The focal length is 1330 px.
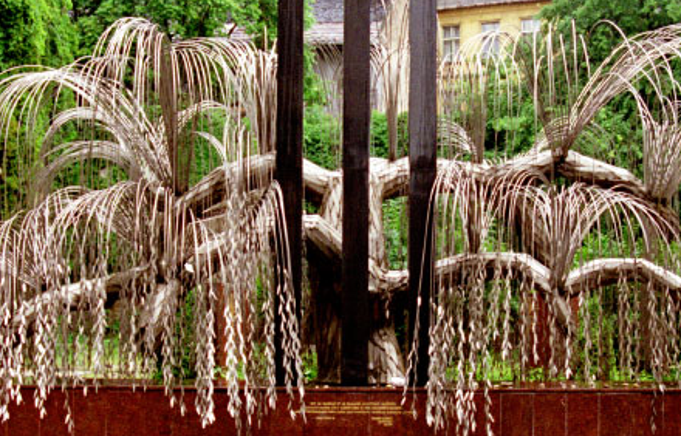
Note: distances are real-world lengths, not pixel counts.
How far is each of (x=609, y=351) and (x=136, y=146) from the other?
15.5ft

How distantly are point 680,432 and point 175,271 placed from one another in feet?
14.6

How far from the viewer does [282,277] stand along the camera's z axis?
440 inches

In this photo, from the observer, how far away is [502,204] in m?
11.1

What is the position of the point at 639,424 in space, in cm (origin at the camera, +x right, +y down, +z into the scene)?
(249, 172, 1103)

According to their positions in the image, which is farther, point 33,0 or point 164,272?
point 33,0

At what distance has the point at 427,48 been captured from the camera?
11.5 meters

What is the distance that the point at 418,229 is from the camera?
37.3 feet

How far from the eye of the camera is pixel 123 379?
11829mm

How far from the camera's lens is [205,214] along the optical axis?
12.2 meters

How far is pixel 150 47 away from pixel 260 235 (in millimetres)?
1993

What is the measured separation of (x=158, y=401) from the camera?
11.1 metres

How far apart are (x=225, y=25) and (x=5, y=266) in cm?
2449

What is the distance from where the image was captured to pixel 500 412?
433 inches

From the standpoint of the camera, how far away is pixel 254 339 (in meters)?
12.2

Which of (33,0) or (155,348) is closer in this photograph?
(155,348)

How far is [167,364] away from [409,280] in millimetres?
2140

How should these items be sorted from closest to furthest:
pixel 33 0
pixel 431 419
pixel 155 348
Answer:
pixel 431 419, pixel 155 348, pixel 33 0

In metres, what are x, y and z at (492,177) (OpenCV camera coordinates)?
(1.33, -0.36, 11.55)

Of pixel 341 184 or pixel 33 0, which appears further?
pixel 33 0

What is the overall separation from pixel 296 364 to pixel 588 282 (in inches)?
116

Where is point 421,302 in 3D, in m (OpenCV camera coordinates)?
(0.69, 0.71, 11.21)

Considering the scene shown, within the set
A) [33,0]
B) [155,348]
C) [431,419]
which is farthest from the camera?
[33,0]
